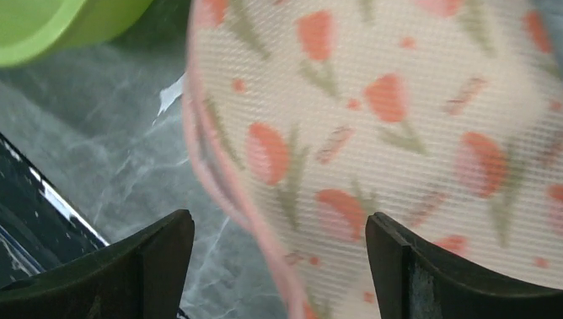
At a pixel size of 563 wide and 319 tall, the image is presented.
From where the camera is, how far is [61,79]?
0.872 ft

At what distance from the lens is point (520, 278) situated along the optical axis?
166 mm

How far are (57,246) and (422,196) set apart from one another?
10.65 inches

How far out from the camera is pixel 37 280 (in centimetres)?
8.0

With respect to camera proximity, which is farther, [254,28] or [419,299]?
[254,28]

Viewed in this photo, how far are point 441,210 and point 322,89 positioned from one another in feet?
0.259

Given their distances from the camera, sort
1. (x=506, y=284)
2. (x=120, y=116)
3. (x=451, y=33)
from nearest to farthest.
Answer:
1. (x=506, y=284)
2. (x=451, y=33)
3. (x=120, y=116)

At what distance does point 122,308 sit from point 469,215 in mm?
148

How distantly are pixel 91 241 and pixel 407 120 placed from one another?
9.60 inches

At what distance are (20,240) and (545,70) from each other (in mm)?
366

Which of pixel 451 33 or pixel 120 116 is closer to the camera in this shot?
pixel 451 33

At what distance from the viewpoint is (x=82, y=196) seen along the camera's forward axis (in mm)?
275

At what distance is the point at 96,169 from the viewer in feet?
0.881

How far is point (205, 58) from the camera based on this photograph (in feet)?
0.567

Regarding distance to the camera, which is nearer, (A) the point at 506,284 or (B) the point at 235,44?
(A) the point at 506,284

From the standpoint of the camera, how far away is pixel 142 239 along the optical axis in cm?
10.8

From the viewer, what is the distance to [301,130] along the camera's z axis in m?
0.172

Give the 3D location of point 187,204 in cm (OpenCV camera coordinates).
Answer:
(-6.5, 3.2, 25.5)

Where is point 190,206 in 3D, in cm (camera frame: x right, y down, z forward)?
(-6.3, 3.3, 25.5)

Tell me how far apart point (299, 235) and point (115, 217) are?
0.527 feet

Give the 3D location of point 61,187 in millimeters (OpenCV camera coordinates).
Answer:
(-166, 21, 278)

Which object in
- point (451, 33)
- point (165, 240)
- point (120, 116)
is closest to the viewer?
point (165, 240)

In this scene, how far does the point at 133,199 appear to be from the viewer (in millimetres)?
265
